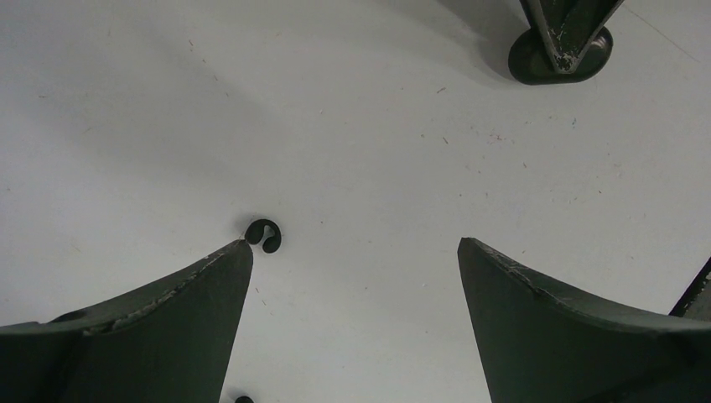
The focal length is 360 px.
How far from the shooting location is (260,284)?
0.909ft

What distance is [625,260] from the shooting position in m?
0.274

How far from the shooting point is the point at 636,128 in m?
0.268

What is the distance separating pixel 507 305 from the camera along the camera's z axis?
100mm

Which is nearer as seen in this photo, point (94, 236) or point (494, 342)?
point (494, 342)

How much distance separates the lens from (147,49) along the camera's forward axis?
26.8 centimetres

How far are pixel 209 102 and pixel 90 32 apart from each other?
10.4cm

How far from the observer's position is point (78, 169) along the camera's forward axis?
0.274 metres

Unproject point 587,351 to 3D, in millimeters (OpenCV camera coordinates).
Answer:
(42, 27, 65)

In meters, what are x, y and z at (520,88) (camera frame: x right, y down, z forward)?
(0.120, -0.084, 0.267)

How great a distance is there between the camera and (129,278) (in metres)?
0.278

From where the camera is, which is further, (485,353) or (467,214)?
(467,214)

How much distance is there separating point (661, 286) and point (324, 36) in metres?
0.320

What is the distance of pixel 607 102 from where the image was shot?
10.49 inches

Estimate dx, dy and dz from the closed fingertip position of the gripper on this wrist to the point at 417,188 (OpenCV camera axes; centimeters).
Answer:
(4.7, -2.9, 12.2)

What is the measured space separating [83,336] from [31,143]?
0.302 m

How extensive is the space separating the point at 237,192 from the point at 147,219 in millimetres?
73

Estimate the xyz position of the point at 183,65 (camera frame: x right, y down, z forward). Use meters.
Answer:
(-0.131, -0.102, 0.268)

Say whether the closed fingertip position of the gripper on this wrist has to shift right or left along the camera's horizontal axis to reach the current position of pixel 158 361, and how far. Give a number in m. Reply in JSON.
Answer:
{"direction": "left", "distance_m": 0.044}

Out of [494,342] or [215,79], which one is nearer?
[494,342]

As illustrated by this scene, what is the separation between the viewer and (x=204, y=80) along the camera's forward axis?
269 millimetres

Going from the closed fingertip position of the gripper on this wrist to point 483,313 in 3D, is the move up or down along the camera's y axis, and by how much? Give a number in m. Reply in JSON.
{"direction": "down", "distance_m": 0.018}

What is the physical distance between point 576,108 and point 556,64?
0.053m

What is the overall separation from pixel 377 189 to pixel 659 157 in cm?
21.3

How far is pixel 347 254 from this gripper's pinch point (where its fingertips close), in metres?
0.128
